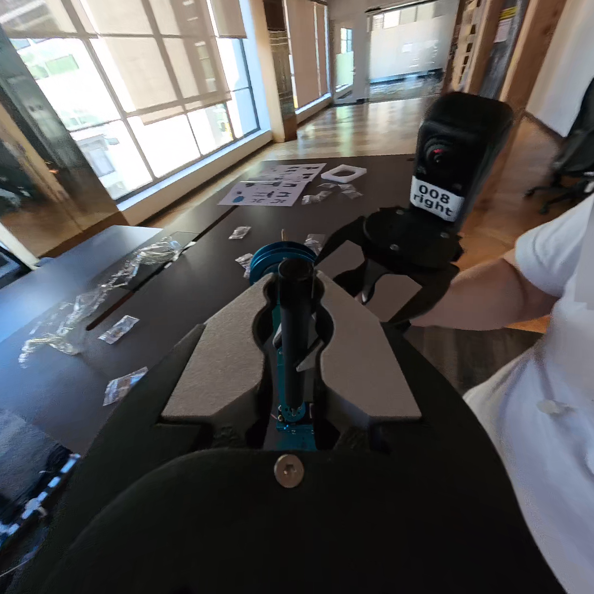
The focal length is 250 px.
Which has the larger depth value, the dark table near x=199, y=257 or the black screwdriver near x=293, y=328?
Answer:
the dark table
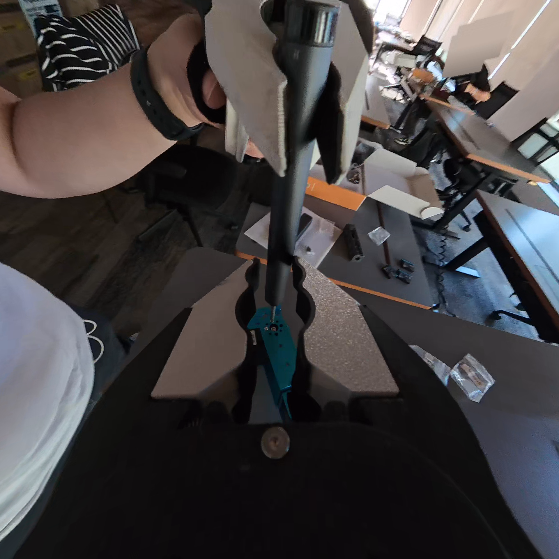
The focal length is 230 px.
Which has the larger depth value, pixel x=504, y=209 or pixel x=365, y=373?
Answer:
pixel x=504, y=209
